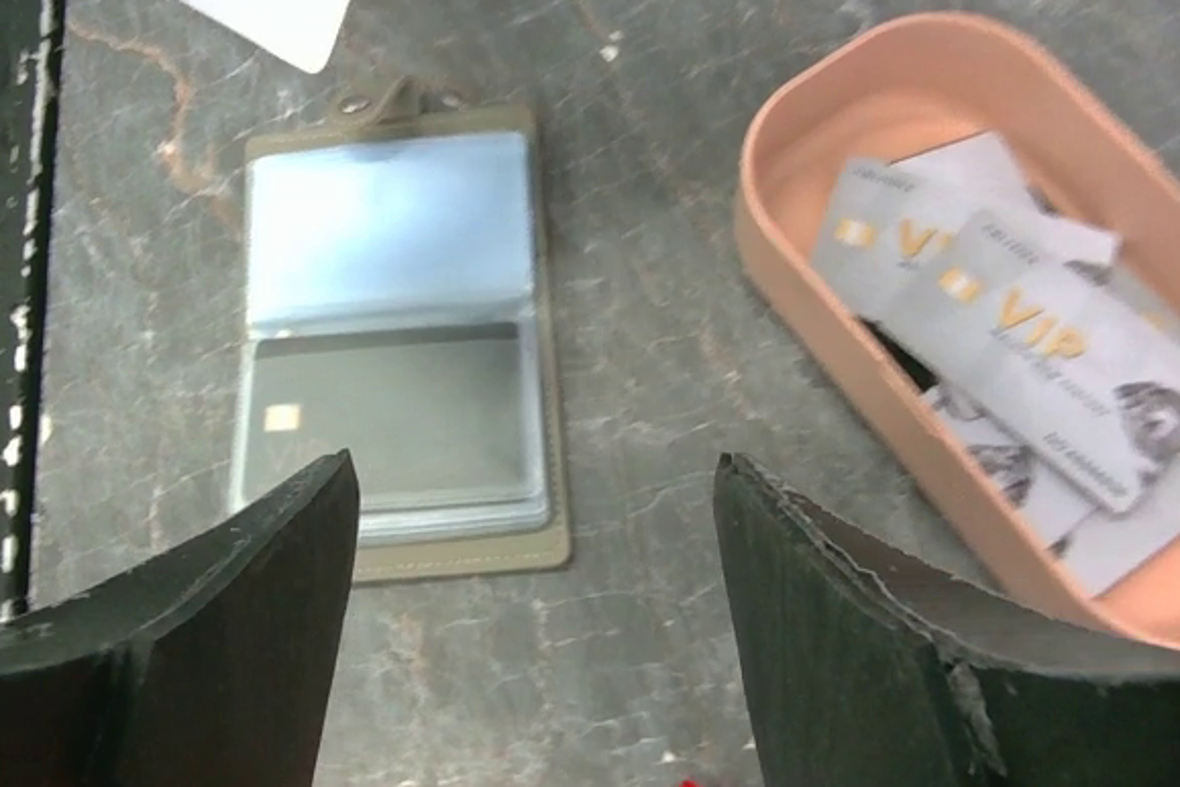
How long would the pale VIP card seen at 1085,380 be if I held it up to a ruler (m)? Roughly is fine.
0.09
